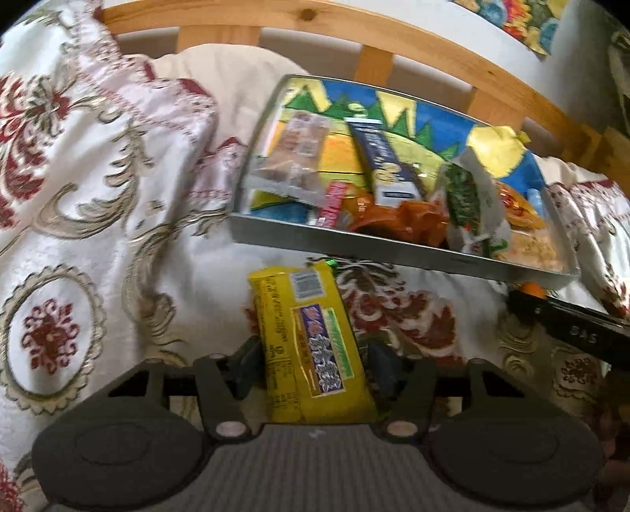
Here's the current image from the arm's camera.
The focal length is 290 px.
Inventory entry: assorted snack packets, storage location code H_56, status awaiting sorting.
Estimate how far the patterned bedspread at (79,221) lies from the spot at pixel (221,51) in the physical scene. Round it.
That's roughly 29 cm.
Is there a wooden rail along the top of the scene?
Yes, there is.
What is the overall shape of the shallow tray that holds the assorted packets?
Rectangular
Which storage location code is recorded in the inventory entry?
H_56
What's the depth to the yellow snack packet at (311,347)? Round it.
About 14 cm from the camera.
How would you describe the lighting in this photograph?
Rather dim and uneven
